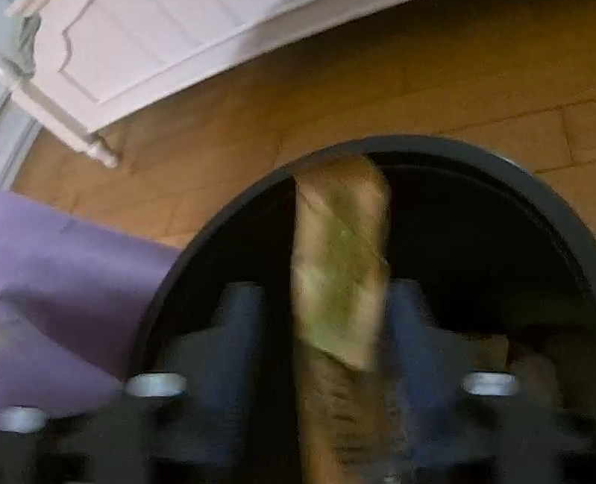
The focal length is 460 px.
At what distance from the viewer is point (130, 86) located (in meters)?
1.152

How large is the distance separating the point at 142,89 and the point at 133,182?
29.9cm

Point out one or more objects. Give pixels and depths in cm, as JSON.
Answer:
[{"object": "blurred wrapper", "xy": [339, 288], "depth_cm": 12.2}]

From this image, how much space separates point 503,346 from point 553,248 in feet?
0.768

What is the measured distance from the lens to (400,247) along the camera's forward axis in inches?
12.92

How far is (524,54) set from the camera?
2.494ft

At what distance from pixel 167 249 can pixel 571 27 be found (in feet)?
2.765

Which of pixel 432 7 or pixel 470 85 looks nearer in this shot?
pixel 470 85

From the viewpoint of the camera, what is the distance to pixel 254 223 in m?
0.300

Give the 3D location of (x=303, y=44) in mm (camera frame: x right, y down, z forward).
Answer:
(14, -535, 1172)

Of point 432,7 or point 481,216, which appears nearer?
point 481,216

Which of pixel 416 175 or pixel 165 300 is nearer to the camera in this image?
pixel 416 175

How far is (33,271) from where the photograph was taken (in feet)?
0.788

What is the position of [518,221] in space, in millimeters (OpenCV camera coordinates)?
(112, -8, 215)

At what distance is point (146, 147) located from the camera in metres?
1.389

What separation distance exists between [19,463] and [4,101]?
8.871 ft

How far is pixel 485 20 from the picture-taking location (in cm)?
85.3

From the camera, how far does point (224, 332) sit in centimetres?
10.0
